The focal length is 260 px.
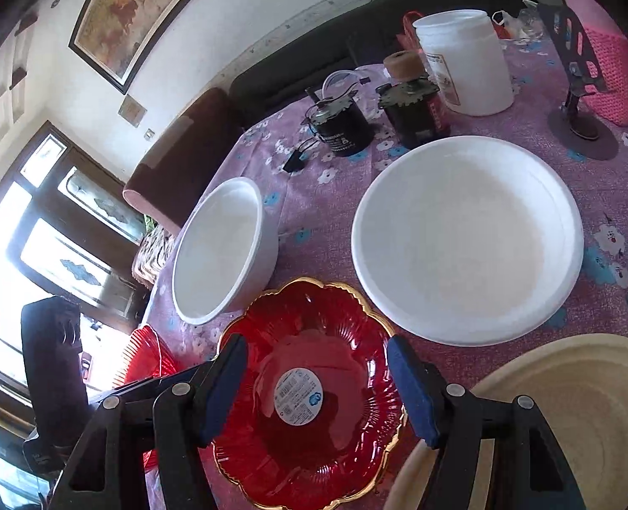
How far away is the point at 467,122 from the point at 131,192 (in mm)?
1420

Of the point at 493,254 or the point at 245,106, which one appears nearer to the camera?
the point at 493,254

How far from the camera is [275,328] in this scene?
0.196 meters

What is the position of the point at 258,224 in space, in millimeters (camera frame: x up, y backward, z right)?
(26, -211, -46)

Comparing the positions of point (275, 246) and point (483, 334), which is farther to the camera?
point (275, 246)

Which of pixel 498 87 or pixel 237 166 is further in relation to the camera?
pixel 237 166

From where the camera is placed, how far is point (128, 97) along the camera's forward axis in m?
1.561

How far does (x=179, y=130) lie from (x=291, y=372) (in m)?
1.568

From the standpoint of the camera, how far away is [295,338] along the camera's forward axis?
0.625 ft

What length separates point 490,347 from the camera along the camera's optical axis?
0.116 meters

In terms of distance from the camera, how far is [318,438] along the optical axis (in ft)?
0.449

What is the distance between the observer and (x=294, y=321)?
0.626 feet

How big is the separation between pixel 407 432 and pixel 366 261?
0.348 feet

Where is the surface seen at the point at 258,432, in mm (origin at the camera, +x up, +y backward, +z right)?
(-133, -159, -43)

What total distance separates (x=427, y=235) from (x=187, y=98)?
2203 mm

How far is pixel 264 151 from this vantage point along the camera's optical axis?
467 mm

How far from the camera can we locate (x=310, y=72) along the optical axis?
1117 mm

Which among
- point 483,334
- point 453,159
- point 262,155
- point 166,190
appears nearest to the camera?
point 483,334

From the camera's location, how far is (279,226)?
0.296 metres

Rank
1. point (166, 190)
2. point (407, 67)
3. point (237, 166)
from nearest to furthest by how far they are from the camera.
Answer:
point (407, 67)
point (237, 166)
point (166, 190)

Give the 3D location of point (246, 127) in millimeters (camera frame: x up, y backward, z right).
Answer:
(808, -1450, -421)

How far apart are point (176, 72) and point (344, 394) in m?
2.208

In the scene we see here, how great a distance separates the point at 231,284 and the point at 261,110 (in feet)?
4.691
